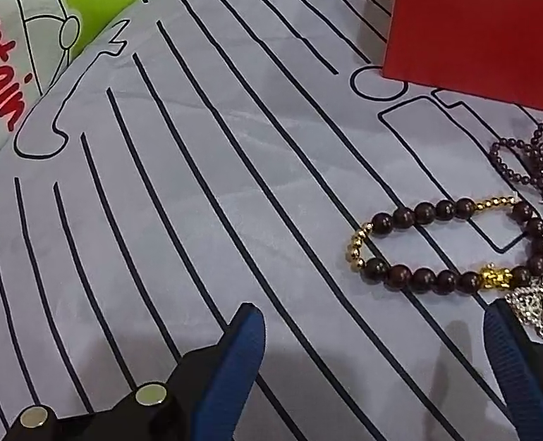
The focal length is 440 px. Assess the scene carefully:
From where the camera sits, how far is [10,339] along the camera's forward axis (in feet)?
0.451

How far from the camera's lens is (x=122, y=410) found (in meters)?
0.077

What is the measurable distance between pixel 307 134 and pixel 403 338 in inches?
3.40

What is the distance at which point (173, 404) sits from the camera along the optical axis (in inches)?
3.13

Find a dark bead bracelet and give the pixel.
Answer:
[442,244]

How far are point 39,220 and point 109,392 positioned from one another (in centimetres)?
7.5

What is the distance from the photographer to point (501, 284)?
0.432ft

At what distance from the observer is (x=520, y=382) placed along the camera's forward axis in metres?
0.079

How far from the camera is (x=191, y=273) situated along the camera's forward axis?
0.146m

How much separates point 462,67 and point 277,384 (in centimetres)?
14.6

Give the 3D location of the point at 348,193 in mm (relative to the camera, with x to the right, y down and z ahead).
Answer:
(28, -10, 156)

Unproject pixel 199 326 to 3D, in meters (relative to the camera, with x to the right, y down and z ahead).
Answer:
(-0.024, 0.034, 0.138)

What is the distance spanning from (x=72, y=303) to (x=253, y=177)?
0.082 metres

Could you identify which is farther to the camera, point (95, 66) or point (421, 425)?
point (95, 66)

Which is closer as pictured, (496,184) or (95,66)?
(496,184)

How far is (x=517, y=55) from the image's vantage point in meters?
0.148

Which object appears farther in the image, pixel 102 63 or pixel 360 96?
pixel 102 63

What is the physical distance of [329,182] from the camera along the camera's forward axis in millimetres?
158
